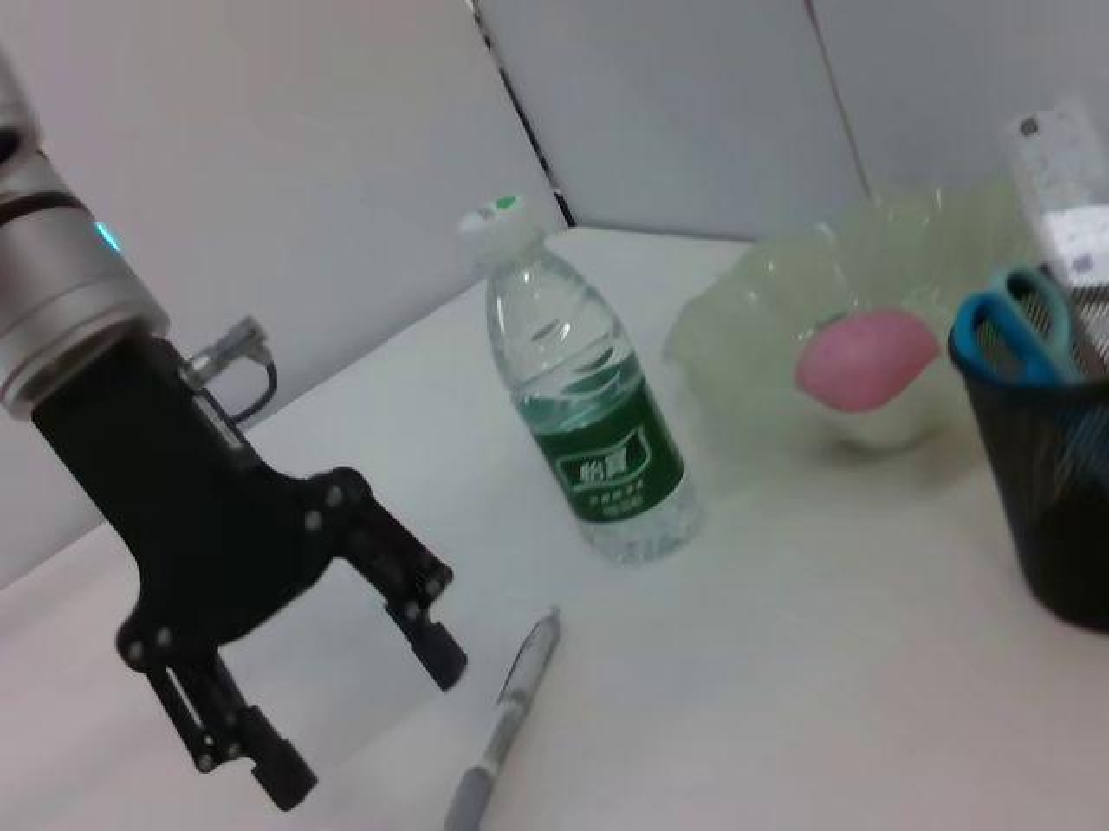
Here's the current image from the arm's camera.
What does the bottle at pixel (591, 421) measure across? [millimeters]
58 mm
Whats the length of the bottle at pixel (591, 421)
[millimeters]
180 mm
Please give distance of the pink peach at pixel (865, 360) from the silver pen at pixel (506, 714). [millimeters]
217 mm
